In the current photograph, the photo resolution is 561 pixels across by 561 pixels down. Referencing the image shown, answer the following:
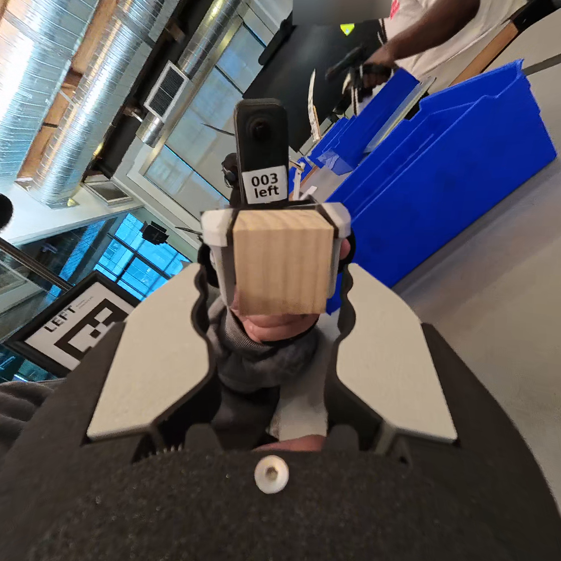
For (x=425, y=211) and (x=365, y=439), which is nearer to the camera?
(x=365, y=439)

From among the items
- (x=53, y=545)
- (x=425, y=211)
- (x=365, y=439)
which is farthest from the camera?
(x=425, y=211)

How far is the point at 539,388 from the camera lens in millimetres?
167

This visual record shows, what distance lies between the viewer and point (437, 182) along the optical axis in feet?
0.95

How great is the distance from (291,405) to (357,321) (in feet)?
0.96

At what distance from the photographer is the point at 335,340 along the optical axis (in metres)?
0.36

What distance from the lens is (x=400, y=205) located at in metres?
0.30

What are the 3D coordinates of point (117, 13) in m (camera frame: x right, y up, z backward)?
(-1.472, 2.405, -2.480)

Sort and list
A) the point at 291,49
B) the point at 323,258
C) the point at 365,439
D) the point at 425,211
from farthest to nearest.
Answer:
the point at 291,49, the point at 425,211, the point at 323,258, the point at 365,439

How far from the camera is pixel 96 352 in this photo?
0.08 metres

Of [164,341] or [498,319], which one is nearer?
[164,341]

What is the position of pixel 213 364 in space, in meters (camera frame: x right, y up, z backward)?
(-0.018, -0.023, -0.074)

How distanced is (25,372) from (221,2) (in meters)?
5.51

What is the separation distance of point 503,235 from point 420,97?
2.156 feet

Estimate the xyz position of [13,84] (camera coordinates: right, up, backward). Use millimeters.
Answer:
(-2056, 1506, -2094)

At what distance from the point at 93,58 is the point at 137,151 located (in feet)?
6.88

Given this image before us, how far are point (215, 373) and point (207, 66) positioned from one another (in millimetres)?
5559

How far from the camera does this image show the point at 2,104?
2142 mm

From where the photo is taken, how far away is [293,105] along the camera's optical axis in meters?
3.48

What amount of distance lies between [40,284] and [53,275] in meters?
3.23

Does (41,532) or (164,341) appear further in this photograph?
(164,341)

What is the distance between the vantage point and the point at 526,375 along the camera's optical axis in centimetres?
17.6

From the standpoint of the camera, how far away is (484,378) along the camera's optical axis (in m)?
0.19
